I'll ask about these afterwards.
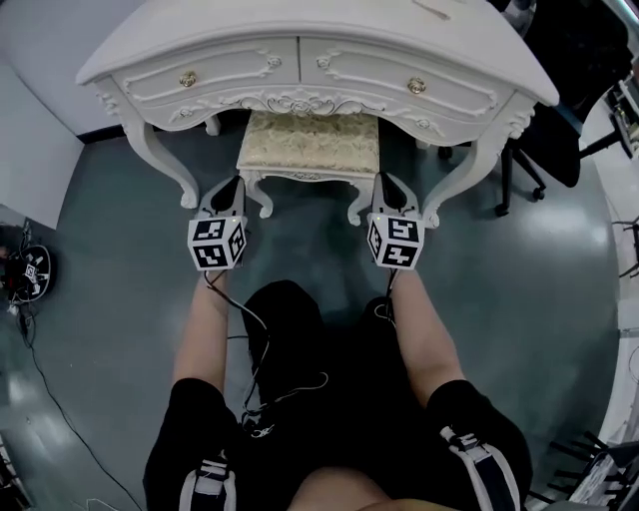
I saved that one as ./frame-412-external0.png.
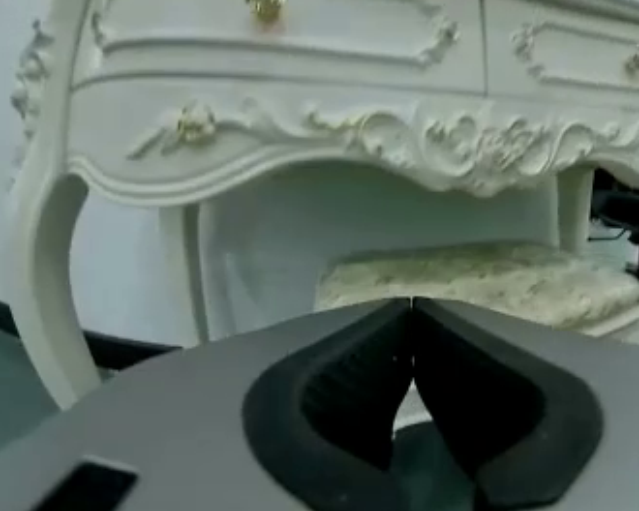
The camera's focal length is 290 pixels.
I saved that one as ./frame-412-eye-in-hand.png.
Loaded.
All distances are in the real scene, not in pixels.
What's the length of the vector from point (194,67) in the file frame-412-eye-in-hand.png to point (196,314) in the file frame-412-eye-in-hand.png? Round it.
Best guess: 57 centimeters.
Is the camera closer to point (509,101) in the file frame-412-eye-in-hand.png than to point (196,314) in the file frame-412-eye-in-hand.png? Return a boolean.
True
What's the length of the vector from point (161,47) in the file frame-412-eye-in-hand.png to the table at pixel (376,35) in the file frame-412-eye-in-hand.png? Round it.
They're about 18 centimeters apart.
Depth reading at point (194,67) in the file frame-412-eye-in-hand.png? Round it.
The depth is 20 centimeters.
